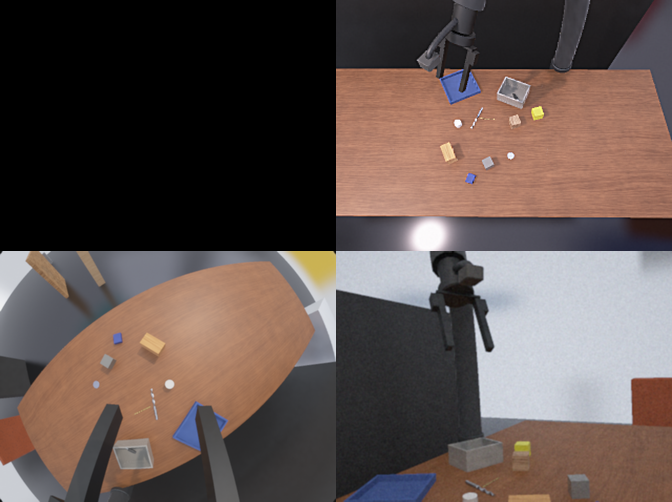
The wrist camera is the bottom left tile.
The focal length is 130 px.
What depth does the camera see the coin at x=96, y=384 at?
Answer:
0.375 metres, roughly.
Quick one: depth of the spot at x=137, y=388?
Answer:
Roughly 0.382 metres from the viewpoint.
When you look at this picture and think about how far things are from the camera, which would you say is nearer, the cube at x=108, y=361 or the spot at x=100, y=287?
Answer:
The cube at x=108, y=361 is in front.
